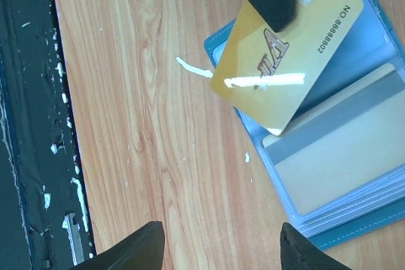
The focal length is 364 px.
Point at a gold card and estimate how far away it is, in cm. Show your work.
Pixel: (291, 59)
Edges: (238, 15), (323, 70)
Size in pixels = sqrt((323 - 238)**2 + (70 - 15)**2) = 101 px
Physical size ~ 5.4 cm
Depth = focal length * physical size / size in pixels = 364 * 5.4 / 101 = 19.5 cm
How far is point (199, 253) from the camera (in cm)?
26.2
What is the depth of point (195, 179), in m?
0.258
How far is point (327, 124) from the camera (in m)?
0.211
